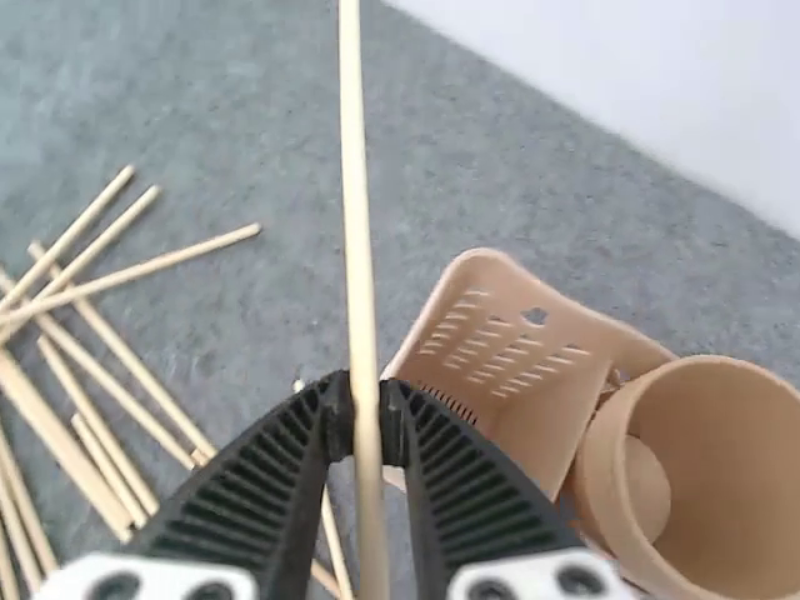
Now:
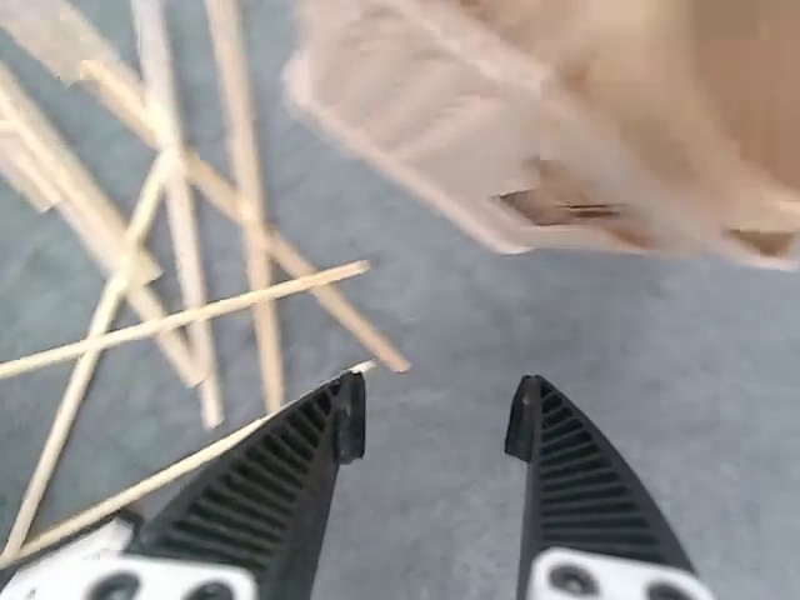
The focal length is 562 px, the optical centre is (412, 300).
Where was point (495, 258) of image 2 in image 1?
hidden
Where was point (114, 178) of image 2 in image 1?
hidden
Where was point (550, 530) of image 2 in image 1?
on the gripper
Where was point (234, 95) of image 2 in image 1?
hidden
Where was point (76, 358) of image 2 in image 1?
out of view
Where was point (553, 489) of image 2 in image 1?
on the gripper
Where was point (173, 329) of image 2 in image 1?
out of view
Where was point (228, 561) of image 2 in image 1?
on the gripper
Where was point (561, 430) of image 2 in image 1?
on the gripper
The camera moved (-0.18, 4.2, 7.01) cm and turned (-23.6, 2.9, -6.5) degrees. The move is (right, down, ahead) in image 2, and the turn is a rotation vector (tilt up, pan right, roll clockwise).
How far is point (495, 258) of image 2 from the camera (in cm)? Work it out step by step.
Same point in image 1: hidden, so can't triangulate
Depth ≈ 28.7 cm
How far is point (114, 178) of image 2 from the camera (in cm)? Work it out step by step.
Same point in image 1: hidden, so can't triangulate
Depth ≈ 24.4 cm
